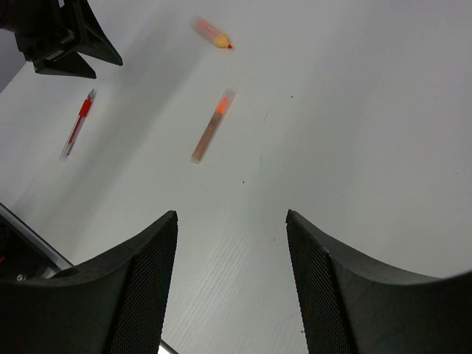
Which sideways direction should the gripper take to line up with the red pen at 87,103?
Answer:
Left.
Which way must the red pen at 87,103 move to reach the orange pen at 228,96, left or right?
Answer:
Right.
